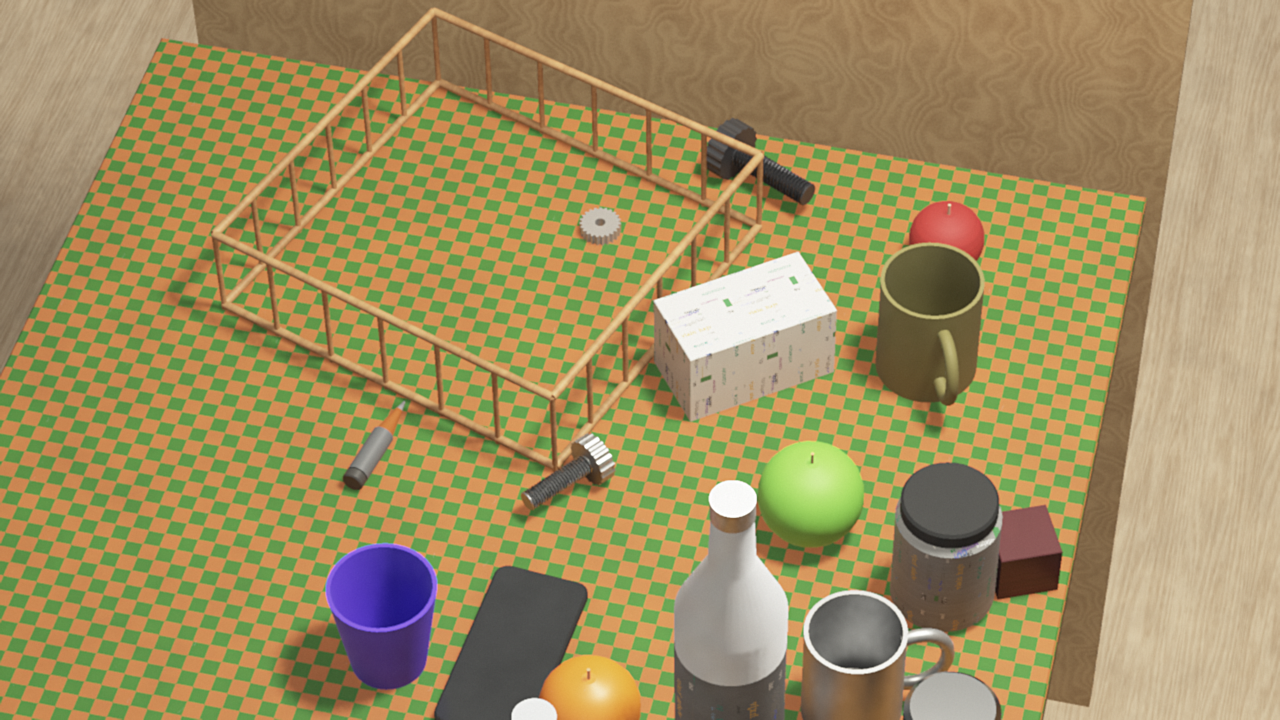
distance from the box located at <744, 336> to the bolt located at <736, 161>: 0.24 metres
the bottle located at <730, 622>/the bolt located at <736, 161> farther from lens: the bolt
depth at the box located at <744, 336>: 2.66 metres
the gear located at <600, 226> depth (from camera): 2.82 metres
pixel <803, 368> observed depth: 2.71 metres
